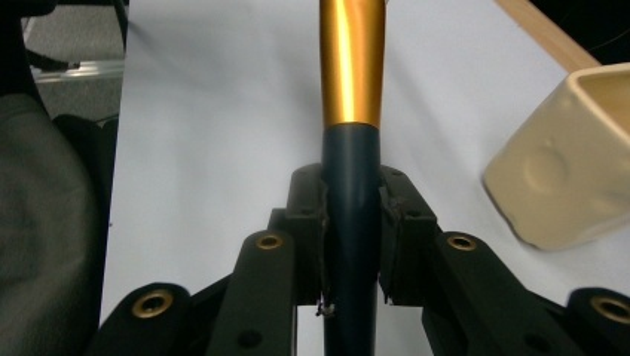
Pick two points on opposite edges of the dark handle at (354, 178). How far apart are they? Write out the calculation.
True size ≈ 1.7 cm
Opposite edges: (323, 178), (379, 178)
Apparent size = 379 - 323 = 56 px
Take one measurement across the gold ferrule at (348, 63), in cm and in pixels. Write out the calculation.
True size ≈ 1.9 cm
Opposite edges: (321, 63), (382, 63)
Apparent size = 382 - 321 = 61 px
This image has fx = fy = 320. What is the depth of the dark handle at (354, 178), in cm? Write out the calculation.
Depth = focal length * true size / apparent size = 320 * 1.7 / 56 = 9.7 cm
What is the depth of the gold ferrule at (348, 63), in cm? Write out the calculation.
Depth = focal length * true size / apparent size = 320 * 1.9 / 61 = 10.0 cm
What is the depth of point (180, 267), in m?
0.22
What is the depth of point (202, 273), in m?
0.22
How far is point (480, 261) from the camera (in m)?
0.06
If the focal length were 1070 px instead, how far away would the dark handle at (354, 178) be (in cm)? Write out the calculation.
Depth = focal length * true size / apparent size = 1070 * 1.7 / 56 = 32.5 cm
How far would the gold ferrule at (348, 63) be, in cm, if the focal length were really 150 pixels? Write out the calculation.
Depth = focal length * true size / apparent size = 150 * 1.9 / 61 = 4.7 cm
